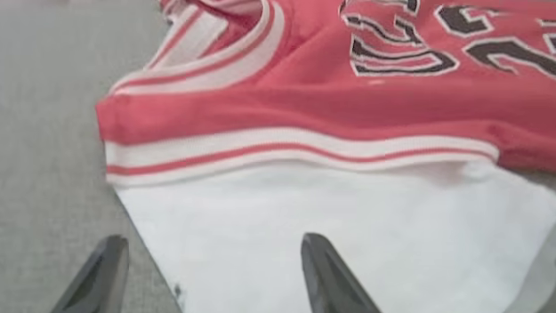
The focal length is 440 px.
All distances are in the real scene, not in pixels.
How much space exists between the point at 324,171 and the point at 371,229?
3.2 cm

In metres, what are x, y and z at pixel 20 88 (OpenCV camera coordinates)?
(-0.136, -0.037, 0.219)

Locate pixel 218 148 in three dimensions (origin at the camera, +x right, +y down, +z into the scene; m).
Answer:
(-0.024, -0.003, 0.177)

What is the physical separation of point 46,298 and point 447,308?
0.420 ft

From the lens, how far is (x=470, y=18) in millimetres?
309

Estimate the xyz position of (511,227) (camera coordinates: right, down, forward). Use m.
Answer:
(0.076, 0.024, 0.152)

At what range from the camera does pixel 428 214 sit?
169 millimetres

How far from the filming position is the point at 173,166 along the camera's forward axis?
17.0 cm

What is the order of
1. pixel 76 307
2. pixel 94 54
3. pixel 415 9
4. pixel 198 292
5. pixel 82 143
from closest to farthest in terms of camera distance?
1. pixel 76 307
2. pixel 198 292
3. pixel 82 143
4. pixel 94 54
5. pixel 415 9

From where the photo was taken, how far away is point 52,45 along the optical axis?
0.264 meters

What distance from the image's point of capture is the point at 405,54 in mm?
274

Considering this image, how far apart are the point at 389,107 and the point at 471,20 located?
0.476ft

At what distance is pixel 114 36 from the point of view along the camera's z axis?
28.2 centimetres

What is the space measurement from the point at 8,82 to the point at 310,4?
19.2 cm

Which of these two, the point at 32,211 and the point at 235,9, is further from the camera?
the point at 235,9

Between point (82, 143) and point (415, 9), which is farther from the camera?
point (415, 9)

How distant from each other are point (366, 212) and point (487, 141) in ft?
0.203

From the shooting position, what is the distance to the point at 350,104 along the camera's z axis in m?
0.198

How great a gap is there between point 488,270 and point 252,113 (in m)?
0.104

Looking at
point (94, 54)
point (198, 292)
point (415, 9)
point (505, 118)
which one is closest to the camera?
point (198, 292)

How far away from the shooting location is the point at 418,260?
15.3 cm

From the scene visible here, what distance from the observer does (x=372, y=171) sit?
183mm

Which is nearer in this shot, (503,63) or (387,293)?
(387,293)
